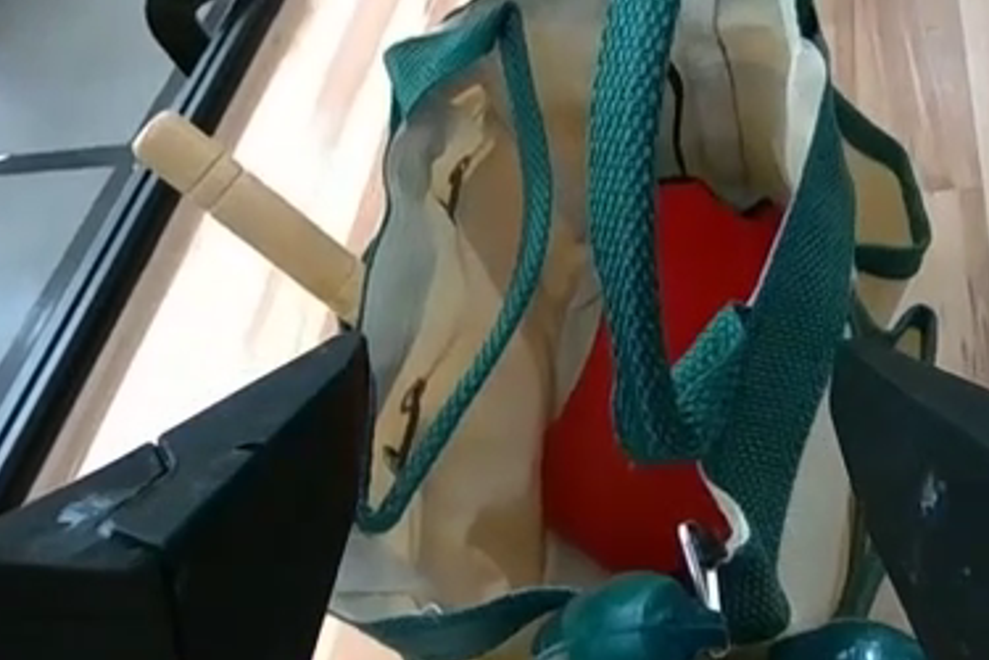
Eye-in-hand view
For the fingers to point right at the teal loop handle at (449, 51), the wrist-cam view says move up.
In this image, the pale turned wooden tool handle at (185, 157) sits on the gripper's left.
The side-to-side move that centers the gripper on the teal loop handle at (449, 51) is 34 mm to the left.
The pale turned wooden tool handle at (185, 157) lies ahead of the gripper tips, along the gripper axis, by 132 mm.
